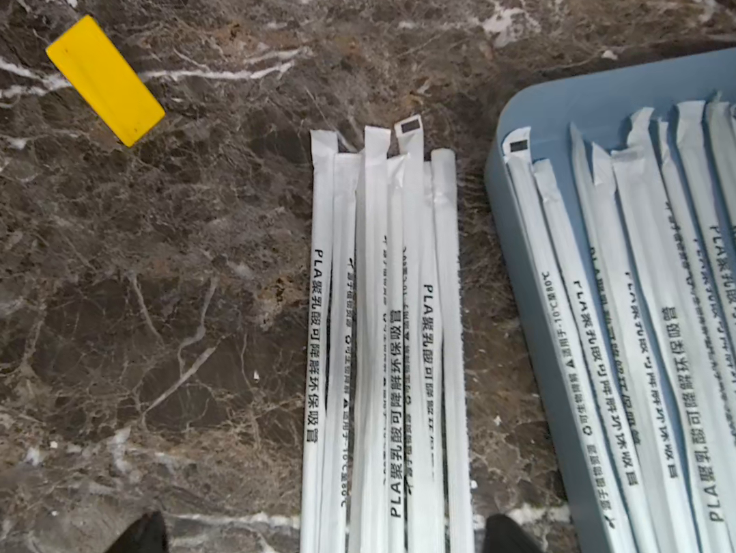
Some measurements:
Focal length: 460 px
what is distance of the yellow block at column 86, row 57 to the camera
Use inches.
9.4 in

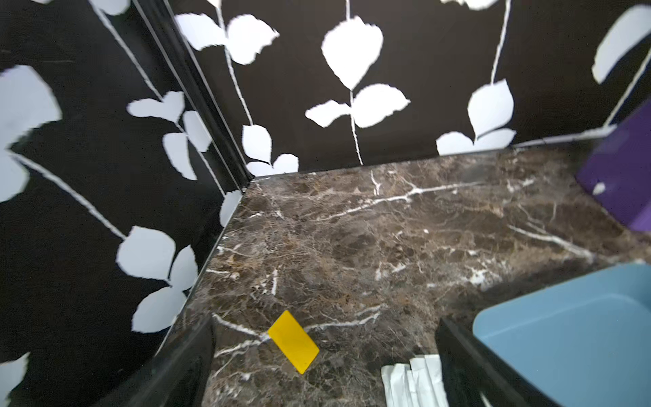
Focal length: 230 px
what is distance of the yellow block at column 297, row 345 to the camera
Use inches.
9.8 in

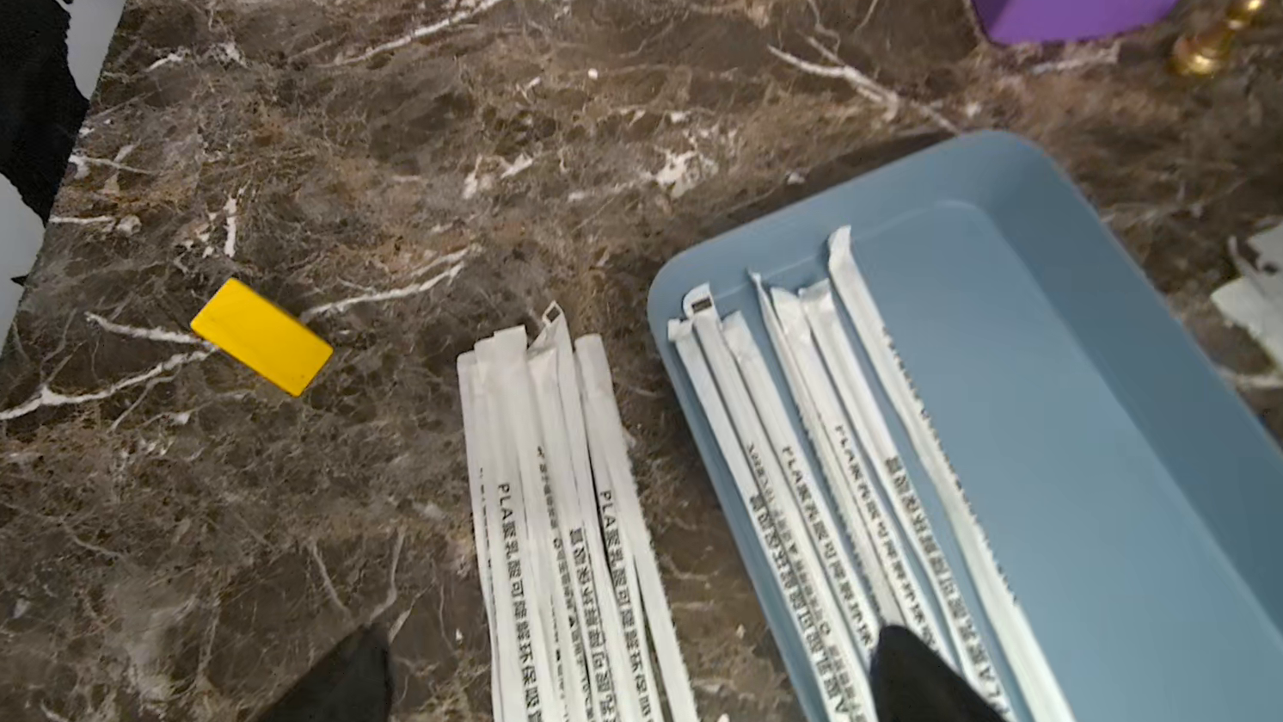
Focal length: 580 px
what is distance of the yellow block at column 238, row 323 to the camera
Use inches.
11.2 in

